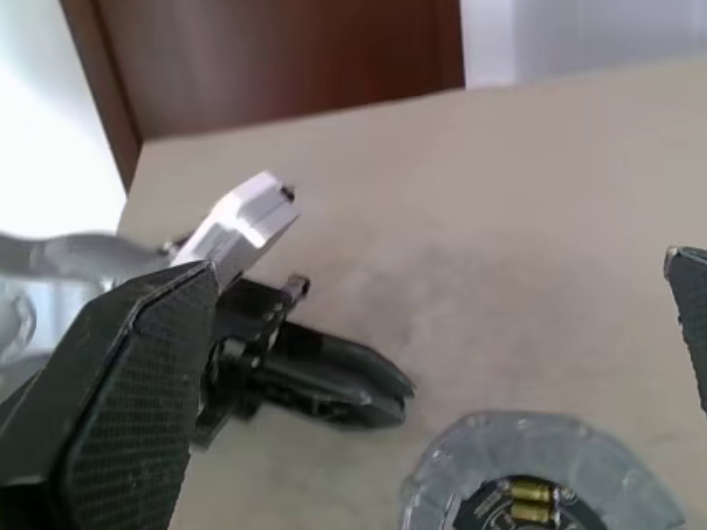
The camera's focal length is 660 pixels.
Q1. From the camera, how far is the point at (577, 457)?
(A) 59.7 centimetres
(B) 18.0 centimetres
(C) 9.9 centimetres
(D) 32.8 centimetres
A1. (B) 18.0 centimetres

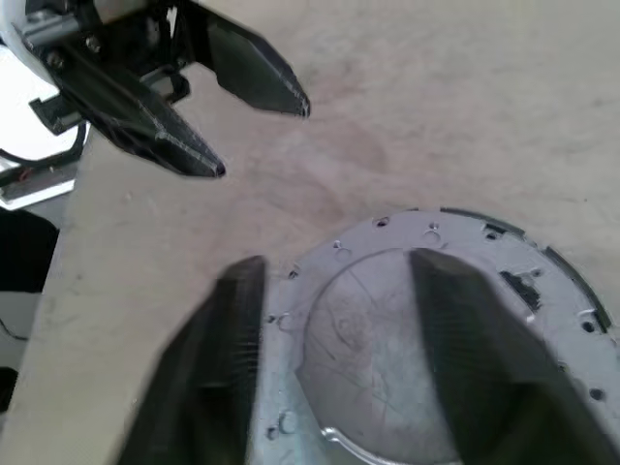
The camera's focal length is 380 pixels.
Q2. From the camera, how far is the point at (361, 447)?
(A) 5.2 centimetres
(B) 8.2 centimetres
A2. (B) 8.2 centimetres

